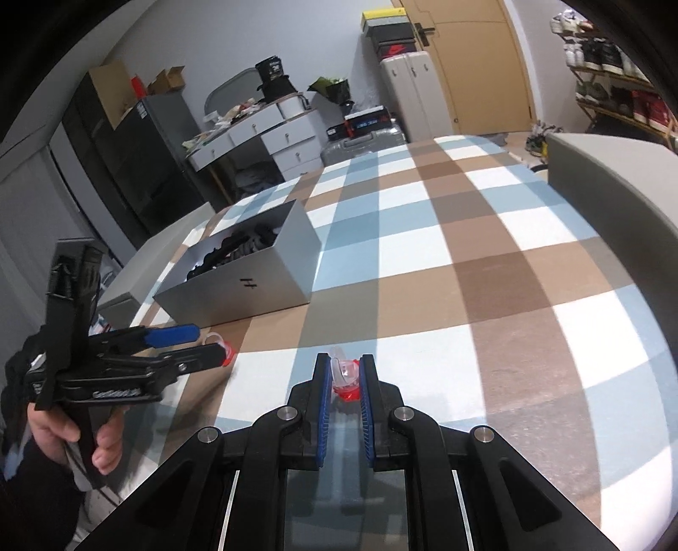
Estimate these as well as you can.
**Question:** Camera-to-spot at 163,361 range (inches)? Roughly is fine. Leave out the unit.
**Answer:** 5

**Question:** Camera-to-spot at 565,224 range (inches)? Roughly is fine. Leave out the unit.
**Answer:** 7

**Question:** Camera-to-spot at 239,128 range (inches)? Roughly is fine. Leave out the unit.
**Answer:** 53

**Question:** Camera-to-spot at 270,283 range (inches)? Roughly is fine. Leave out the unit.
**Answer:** 8

